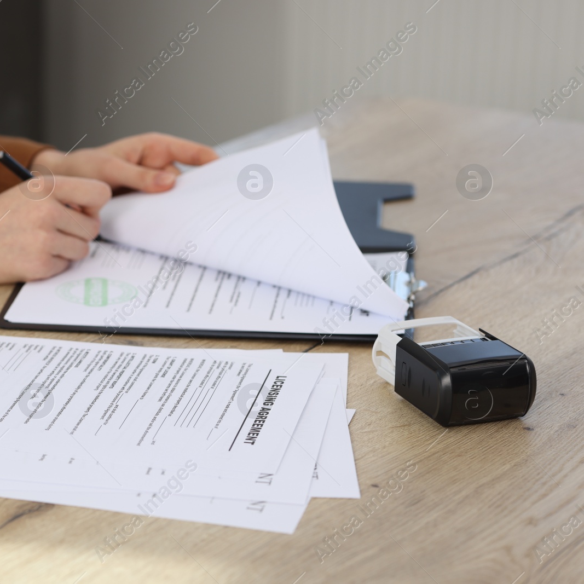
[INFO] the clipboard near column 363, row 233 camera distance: 90.0 centimeters
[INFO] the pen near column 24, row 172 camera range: 89.7 centimeters
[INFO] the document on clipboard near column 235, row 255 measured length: 28.6 centimeters
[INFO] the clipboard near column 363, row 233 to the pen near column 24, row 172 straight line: 26.6 centimeters
